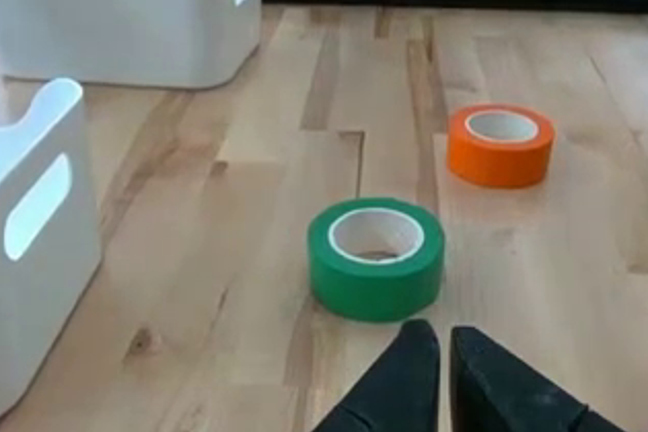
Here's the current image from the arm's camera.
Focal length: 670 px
[request] Can the hand, opened 130 millimeters, get around the green tape roll? Answer in JSON.
[reply] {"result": true}
